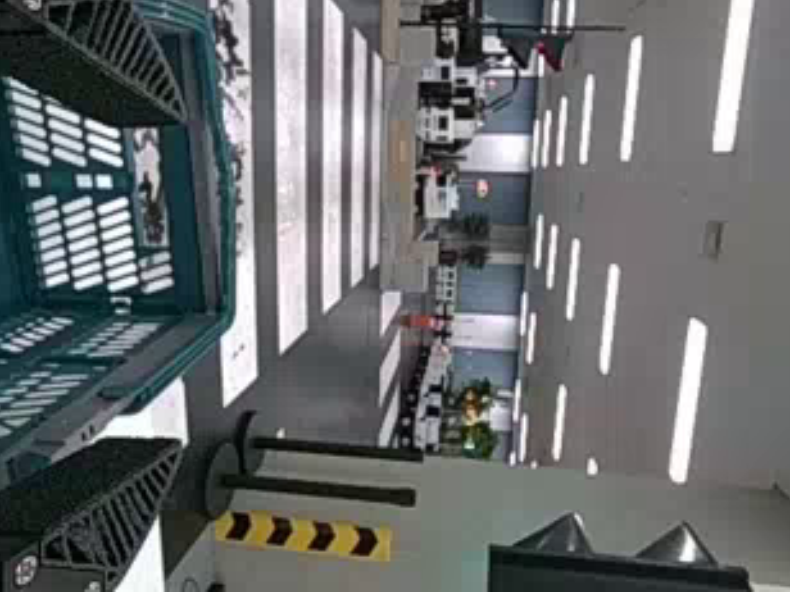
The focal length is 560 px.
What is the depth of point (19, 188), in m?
0.374
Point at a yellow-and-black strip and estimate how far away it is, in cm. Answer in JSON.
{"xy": [255, 529], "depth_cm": 242.6}
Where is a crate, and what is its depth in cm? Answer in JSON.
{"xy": [39, 213], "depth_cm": 38.5}
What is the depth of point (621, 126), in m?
6.142
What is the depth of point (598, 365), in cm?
655.1
